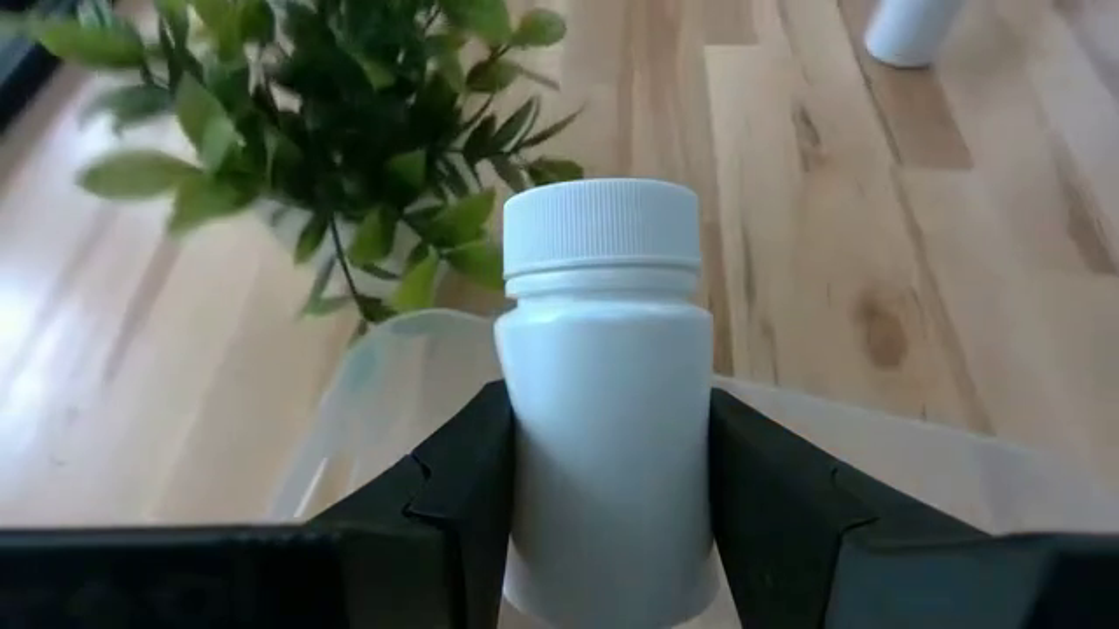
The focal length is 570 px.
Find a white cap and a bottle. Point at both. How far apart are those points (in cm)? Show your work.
White cap: pixel (591, 221), depth ≈ 9.0 cm
Bottle: pixel (604, 332), depth ≈ 8.8 cm
Gap across the image ≈ 1.8 cm
Depth gap = 9.0 - 8.8 = 0.2 cm
Total distance = sqrt(gap across the image^2 + depth gap^2) = sqrt(1.8^2 + 0.2^2) = 1.8 cm
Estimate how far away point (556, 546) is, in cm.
9.1
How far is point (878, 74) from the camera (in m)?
0.327
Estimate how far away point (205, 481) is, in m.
0.222
